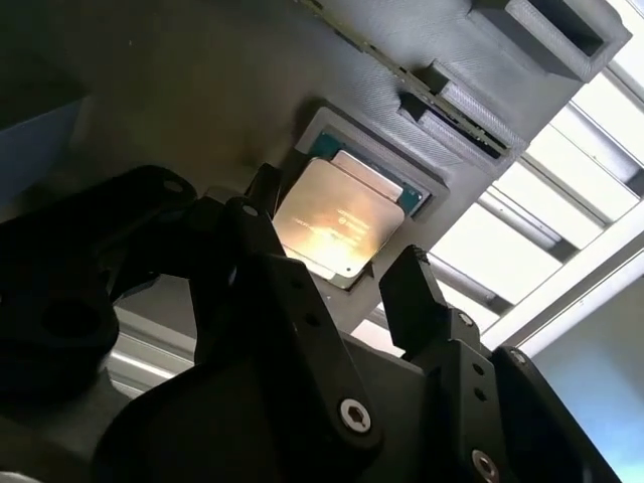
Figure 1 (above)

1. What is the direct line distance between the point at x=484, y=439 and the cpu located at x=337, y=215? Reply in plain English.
About 91 mm, straight-line.
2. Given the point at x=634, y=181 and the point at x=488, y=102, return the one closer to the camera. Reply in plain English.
Going with the point at x=488, y=102.
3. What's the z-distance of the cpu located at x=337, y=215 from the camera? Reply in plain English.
It's 147 mm away.
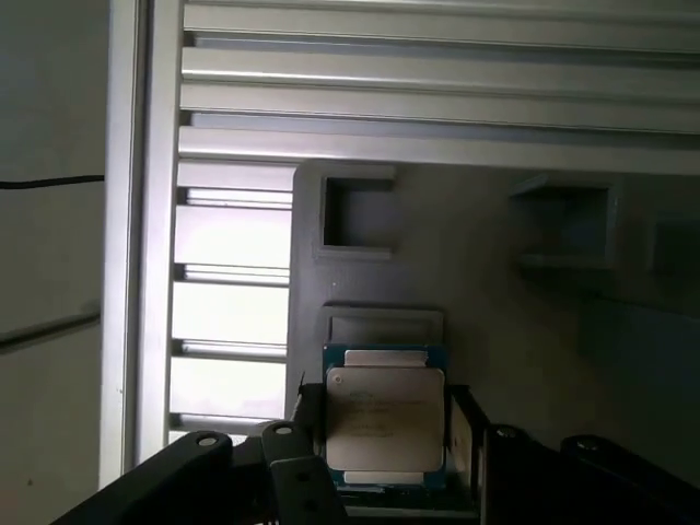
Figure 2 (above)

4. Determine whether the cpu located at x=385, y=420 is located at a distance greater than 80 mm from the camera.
Yes.
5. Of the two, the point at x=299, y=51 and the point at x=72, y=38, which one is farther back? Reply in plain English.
That's the point at x=72, y=38.
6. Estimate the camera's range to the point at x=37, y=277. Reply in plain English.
Somewhere near 1055 mm.
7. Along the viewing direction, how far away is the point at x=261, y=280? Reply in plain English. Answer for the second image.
It's roughly 223 mm from the lens.
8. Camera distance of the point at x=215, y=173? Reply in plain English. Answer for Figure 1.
It's about 154 mm away.
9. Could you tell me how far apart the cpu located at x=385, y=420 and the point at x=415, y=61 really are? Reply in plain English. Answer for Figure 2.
Looks like 171 mm.
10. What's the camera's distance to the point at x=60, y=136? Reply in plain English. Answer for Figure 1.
137 mm.
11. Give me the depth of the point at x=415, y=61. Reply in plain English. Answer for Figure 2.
The camera is 217 mm from the point at x=415, y=61.
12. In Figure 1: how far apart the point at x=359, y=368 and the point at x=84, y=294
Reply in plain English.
About 53 mm apart.
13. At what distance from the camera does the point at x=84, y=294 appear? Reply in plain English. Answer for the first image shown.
Its depth is about 65 mm.
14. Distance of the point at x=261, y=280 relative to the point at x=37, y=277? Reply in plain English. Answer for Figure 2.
Around 1105 mm.
